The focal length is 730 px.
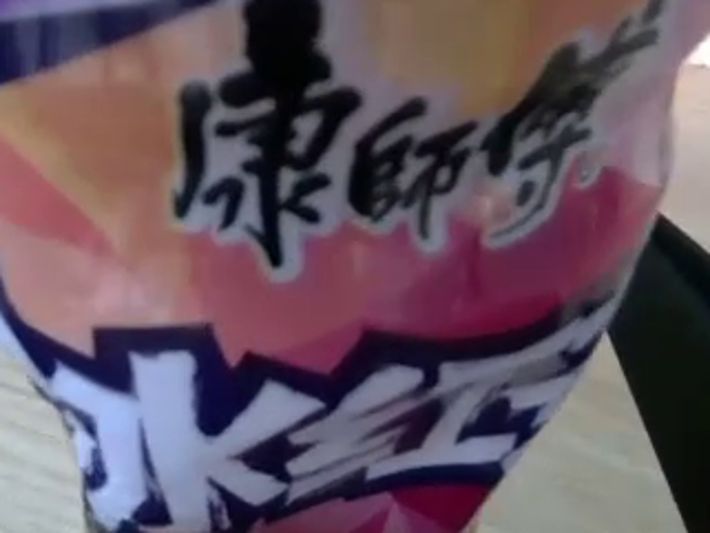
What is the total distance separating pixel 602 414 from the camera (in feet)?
0.68

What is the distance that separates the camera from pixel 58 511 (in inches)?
6.72

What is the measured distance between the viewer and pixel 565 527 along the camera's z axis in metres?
0.18

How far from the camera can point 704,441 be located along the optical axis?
0.10 m

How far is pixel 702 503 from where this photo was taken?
0.10 m

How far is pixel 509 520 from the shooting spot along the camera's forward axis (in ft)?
0.59

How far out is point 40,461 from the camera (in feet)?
0.59

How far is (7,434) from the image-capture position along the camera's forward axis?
0.19 metres

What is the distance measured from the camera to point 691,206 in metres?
0.28
